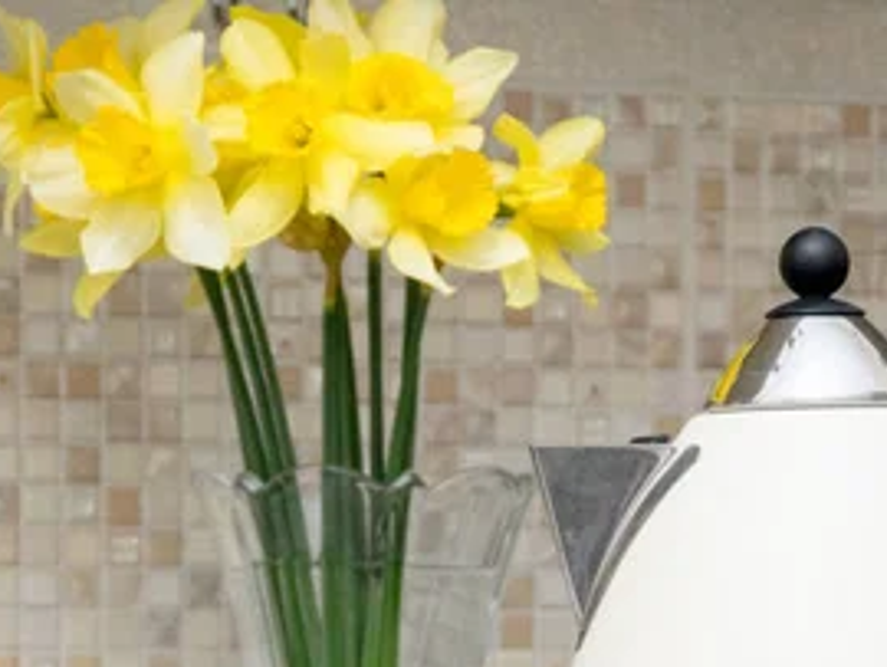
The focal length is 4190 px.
Question: Please tell me the depth of the kettle lid as seen from the camera.
Answer: About 1.12 m from the camera.

Question: Say the depth of the green flower stem at pixel 333,619.
Answer: It's about 1.29 m away.

Question: Is point 57,645 farther from the camera than point 773,372? Return a boolean.
Answer: True

